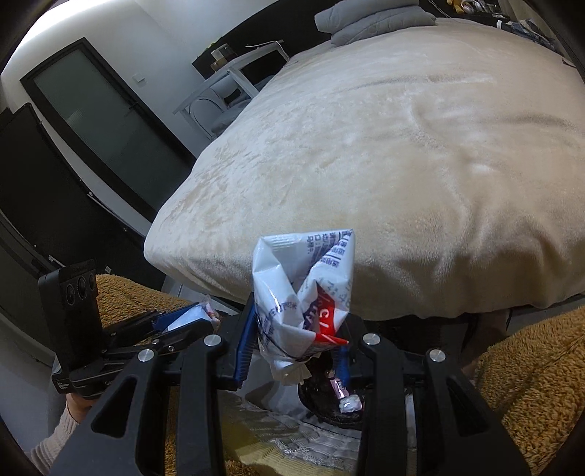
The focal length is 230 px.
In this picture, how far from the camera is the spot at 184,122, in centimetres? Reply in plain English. 163.5 centimetres.
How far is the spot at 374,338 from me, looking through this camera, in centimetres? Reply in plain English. That's 7.3 centimetres.
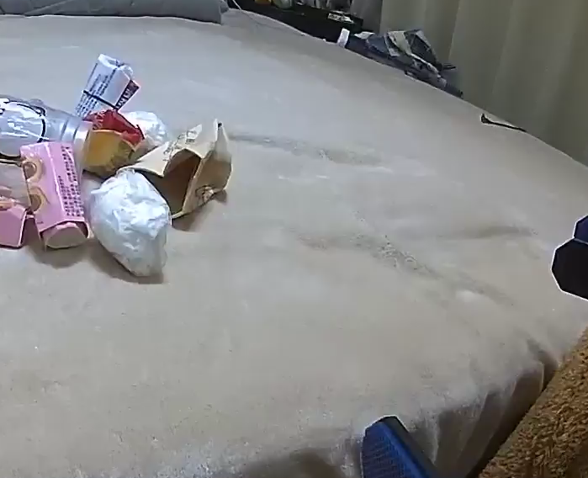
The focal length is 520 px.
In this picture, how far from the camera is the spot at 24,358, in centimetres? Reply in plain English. 21.3 centimetres.
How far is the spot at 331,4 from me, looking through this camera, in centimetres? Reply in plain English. That's 230.3 centimetres.
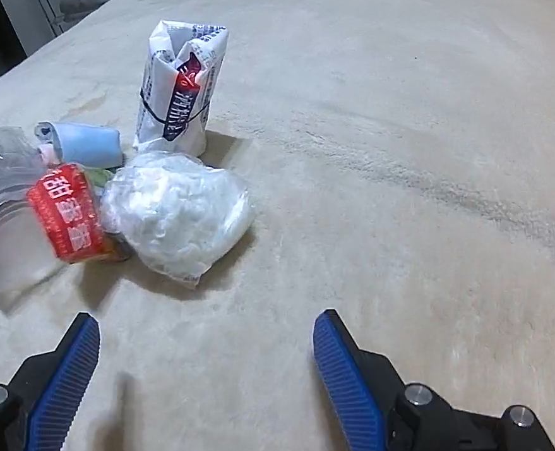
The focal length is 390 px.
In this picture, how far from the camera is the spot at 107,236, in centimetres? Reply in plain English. 15.1 centimetres.
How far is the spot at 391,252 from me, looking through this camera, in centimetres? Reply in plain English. That's 16.2 centimetres.
